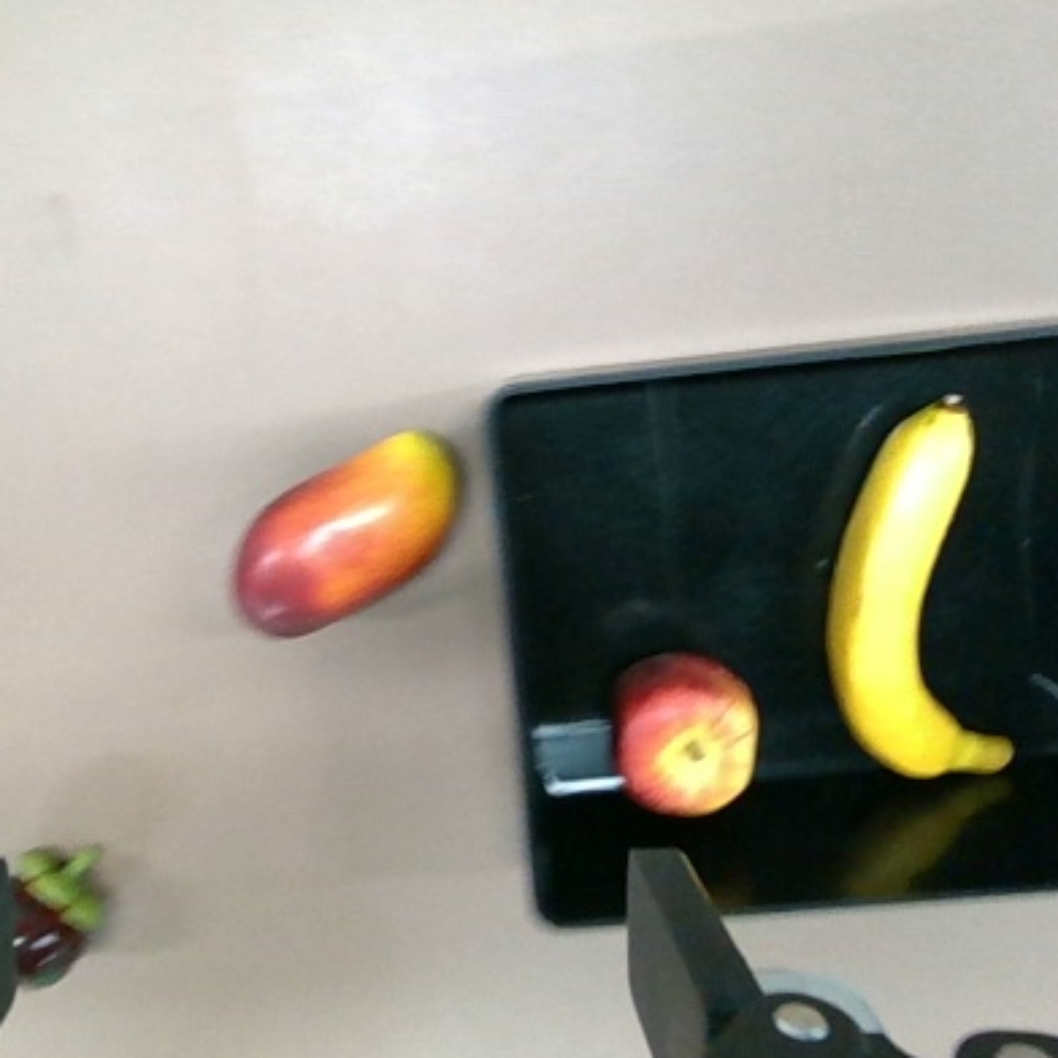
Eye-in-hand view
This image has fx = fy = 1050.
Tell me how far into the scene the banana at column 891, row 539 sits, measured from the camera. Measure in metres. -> ~0.475 m
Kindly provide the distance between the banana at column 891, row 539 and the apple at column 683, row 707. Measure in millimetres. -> ~122 mm
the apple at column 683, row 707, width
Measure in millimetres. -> ~63 mm
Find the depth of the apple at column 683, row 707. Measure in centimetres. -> ~47.5 cm
